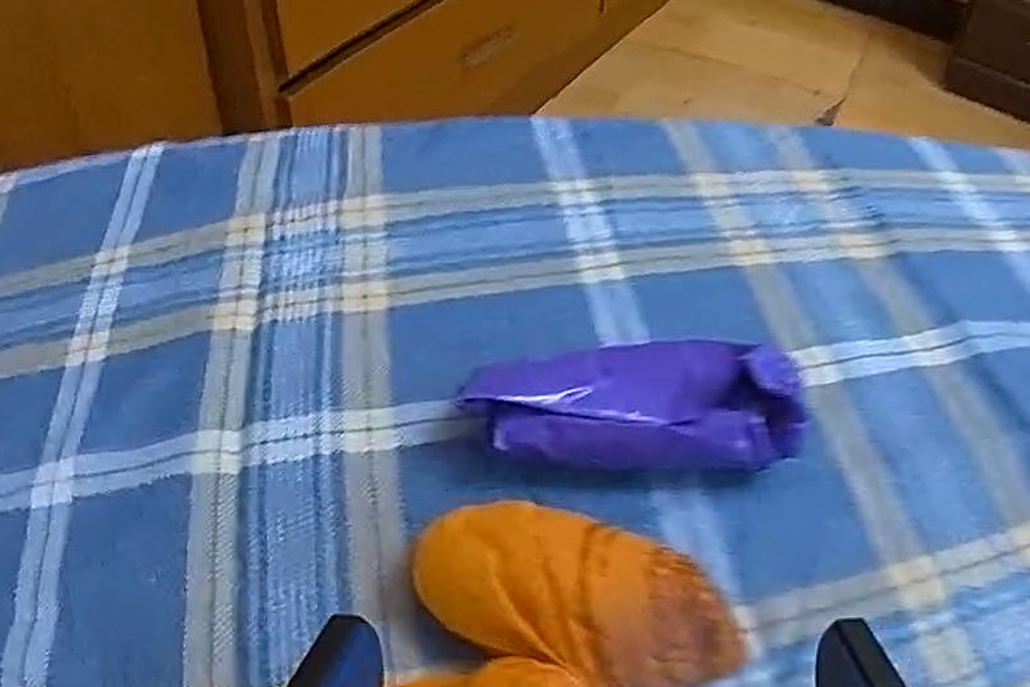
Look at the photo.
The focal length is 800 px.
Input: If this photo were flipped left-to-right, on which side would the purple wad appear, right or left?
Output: left
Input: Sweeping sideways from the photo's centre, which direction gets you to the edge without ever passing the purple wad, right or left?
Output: left
